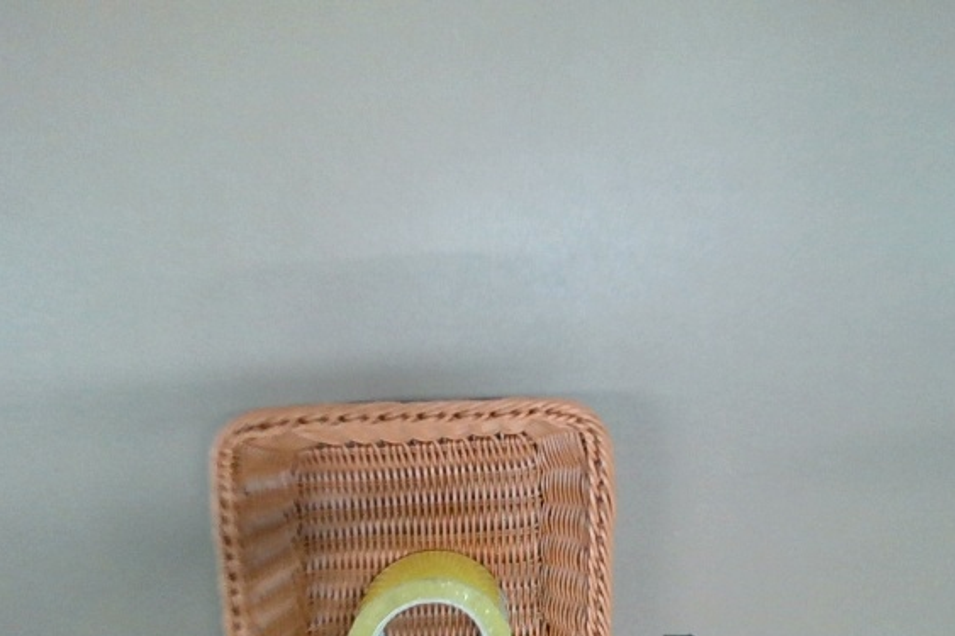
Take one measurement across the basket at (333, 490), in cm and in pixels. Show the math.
Physical size ≈ 24.3 cm
Edge pixels: (224, 607), (609, 607)
Apparent size = 609 - 224 = 385 px
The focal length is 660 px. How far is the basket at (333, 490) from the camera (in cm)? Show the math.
Depth = focal length * physical size / apparent size = 660 * 24.3 / 385 = 41.7 cm
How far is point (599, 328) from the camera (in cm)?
45.4
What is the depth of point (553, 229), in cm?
44.2
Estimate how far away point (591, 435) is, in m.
0.402
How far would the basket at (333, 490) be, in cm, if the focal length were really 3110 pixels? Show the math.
Depth = focal length * physical size / apparent size = 3110 * 24.3 / 385 = 196.3 cm
